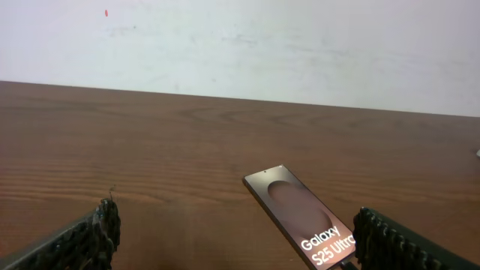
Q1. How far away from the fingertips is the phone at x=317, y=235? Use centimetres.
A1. roughly 22.9 cm

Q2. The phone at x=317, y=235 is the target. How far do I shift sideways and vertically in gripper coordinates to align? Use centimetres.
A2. right by 9.0 cm, down by 16.1 cm

